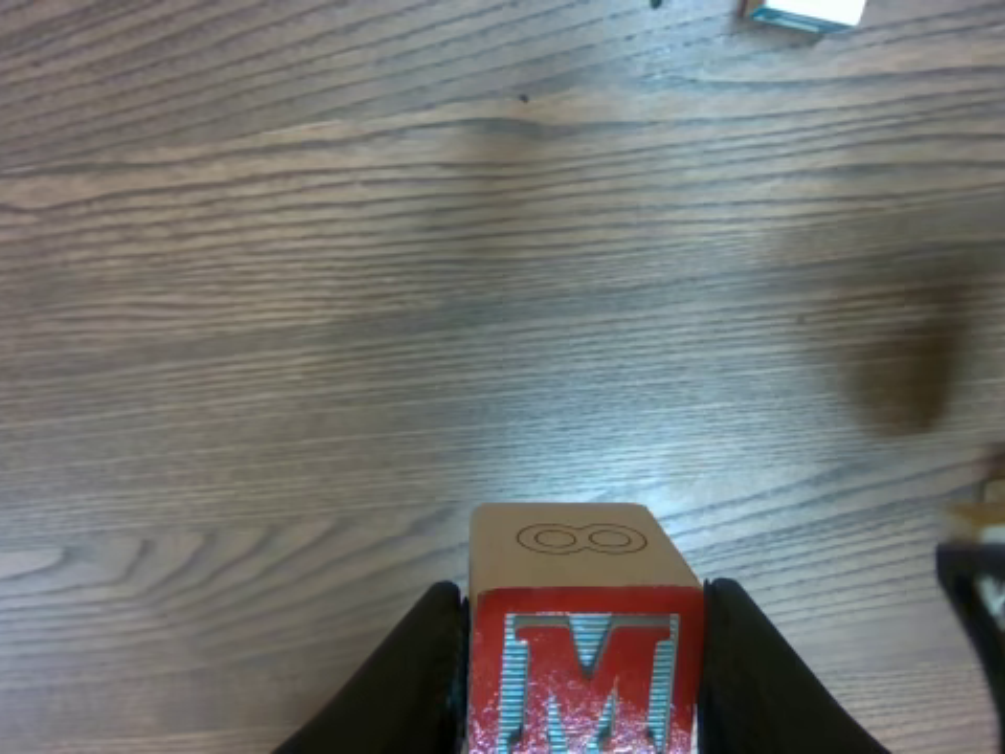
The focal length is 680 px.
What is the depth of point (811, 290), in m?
0.265
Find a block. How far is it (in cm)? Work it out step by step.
Position in the image: (585, 593)
Endpoints: (472, 629), (702, 629)
Span in the image = 702 - 472 = 230 px
Actual span ≈ 2.8 cm
Distance = focal length · actual span / span in the image = 680 · 2.8 / 230 = 8.3 cm
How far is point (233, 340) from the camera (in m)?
0.275
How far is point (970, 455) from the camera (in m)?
0.291
